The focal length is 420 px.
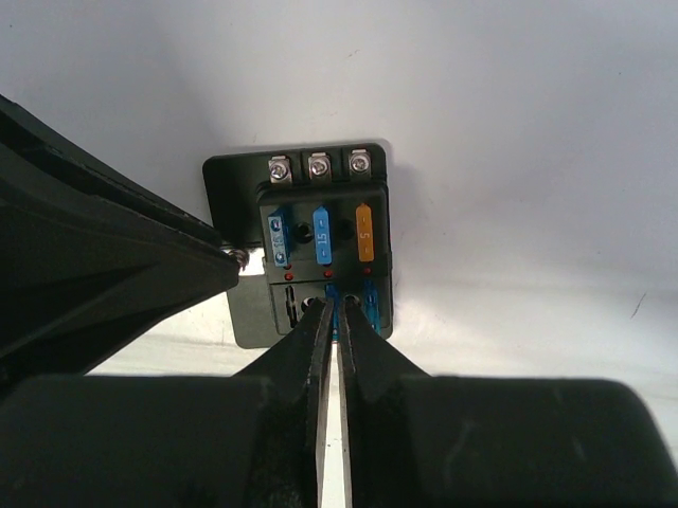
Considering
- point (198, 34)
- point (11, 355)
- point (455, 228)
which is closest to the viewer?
point (11, 355)

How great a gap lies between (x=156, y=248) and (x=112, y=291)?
1.7cm

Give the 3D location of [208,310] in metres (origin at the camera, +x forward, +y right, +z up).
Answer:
(0.186, -0.060, -0.024)

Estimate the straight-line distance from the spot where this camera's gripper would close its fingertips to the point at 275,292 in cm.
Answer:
2.2

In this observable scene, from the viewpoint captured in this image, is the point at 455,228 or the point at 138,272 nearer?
the point at 138,272

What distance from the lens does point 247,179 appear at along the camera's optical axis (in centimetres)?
16.0

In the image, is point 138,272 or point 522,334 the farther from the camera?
point 522,334

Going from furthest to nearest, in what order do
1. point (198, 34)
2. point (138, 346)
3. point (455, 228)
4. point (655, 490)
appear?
point (138, 346)
point (455, 228)
point (198, 34)
point (655, 490)

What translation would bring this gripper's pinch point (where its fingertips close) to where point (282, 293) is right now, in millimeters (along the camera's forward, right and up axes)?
(10, -17, 4)

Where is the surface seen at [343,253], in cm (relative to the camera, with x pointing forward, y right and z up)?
(15.2, 0.1, 0.1)

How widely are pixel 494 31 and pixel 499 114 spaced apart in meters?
0.03

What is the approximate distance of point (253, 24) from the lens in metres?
0.14

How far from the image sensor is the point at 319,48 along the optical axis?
0.482 ft

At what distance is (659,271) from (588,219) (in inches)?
1.69

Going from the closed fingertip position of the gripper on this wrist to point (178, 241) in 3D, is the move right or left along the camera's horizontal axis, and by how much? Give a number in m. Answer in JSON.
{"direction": "left", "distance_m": 0.044}

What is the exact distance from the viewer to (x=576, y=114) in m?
0.15

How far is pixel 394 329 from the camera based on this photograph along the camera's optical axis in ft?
0.62

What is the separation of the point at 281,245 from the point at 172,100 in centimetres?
6.9

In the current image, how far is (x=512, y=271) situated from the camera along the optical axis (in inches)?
7.03

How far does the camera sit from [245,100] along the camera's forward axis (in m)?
0.15

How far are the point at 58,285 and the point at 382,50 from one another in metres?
0.13

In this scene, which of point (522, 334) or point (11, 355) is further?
point (522, 334)

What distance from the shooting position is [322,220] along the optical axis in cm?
14.3

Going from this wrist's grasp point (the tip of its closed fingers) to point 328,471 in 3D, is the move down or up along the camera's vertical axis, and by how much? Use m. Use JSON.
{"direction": "down", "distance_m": 0.098}

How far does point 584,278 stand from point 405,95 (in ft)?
0.36

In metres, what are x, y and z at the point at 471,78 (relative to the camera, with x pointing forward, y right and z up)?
(0.150, 0.047, 0.065)

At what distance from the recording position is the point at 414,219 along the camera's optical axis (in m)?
0.17
